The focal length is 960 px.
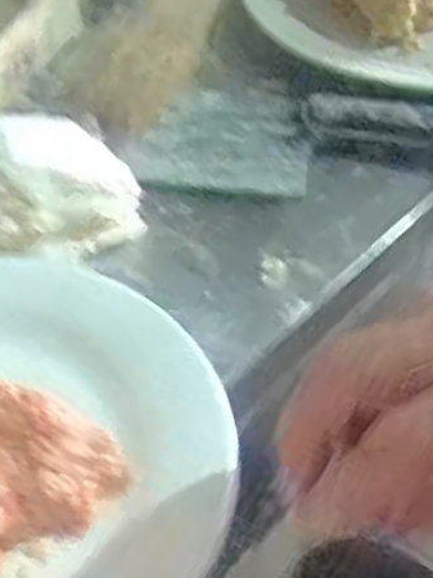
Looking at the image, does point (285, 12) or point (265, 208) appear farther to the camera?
point (285, 12)

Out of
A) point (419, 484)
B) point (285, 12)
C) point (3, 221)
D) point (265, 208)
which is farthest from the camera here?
point (285, 12)

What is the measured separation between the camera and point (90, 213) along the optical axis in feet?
1.582

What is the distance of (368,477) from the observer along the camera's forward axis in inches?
12.11

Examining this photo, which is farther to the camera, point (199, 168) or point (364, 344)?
point (199, 168)

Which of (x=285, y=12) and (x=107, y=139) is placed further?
(x=285, y=12)

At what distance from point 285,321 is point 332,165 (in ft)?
0.407

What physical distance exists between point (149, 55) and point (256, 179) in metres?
0.110

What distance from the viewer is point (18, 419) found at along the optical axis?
0.364m

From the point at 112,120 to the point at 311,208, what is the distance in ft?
0.420

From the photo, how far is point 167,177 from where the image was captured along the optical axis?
0.547 m

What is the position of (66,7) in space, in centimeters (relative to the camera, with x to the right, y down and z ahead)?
(-9.7, -18.3, 62.0)

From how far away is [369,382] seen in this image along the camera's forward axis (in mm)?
309

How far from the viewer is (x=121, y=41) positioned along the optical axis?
583mm

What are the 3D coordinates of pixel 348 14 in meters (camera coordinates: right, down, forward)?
(0.092, -0.191, 0.657)

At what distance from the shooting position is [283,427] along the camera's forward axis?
0.324 m

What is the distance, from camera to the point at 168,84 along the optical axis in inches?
23.07

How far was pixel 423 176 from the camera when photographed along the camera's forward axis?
553 mm

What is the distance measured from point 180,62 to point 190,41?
0.178 feet

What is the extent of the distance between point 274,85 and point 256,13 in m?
0.065

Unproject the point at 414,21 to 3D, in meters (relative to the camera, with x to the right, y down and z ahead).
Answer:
(0.137, -0.185, 0.651)

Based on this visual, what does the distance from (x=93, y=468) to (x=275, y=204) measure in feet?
0.688

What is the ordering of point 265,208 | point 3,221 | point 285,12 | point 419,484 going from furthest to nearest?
point 285,12, point 265,208, point 3,221, point 419,484
